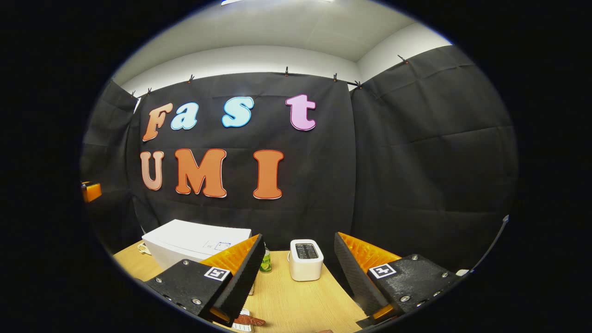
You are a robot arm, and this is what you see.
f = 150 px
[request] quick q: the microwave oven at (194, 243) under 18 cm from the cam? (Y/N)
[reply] N
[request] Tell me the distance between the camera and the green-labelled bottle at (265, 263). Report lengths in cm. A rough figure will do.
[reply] 51 cm
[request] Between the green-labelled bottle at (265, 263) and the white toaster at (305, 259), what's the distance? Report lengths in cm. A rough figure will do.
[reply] 18 cm
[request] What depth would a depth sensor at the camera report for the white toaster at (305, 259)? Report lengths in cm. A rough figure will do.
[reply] 48 cm
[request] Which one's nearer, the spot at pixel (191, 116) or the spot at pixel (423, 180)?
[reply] the spot at pixel (423, 180)
